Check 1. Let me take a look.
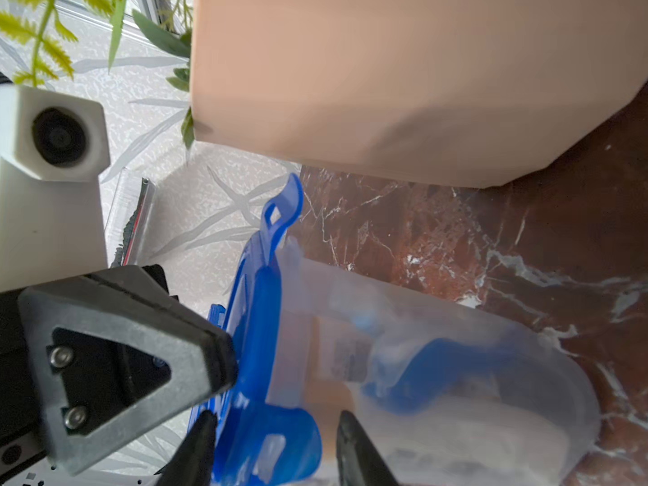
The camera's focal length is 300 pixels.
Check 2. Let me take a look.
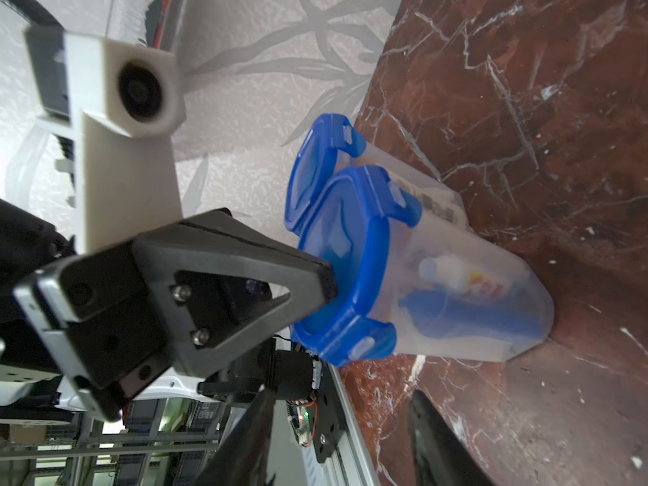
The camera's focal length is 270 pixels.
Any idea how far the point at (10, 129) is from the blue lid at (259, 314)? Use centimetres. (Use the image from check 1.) About 10.9 cm
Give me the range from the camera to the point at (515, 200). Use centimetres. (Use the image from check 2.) About 20.3 cm
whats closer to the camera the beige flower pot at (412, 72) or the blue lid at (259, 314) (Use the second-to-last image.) The blue lid
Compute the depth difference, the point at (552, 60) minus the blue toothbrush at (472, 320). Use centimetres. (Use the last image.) About 7.1 cm
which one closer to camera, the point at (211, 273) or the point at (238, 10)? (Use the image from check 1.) The point at (238, 10)
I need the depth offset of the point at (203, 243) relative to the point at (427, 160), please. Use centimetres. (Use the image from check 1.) About 54.9 cm
